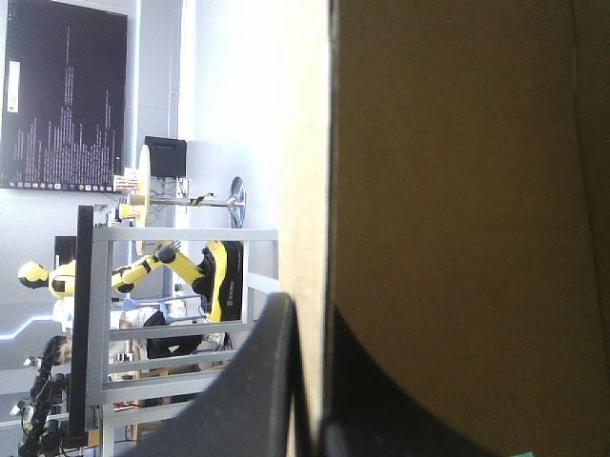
What depth does the camera see the surface at (17, 292) at (m)? Round it. Digits only.
Answer: 4.2
Estimate how far from the lens the surface at (15, 345) is. (in m) Round it. Digits only.
Answer: 4.1
dist the surface at (132, 18) to the surface at (91, 93) (m)? Round it. Digits only.
Answer: 0.8
Between the surface at (59, 285) and the surface at (50, 74), what's the distance (m)? Round it. Digits only.
Answer: 2.2
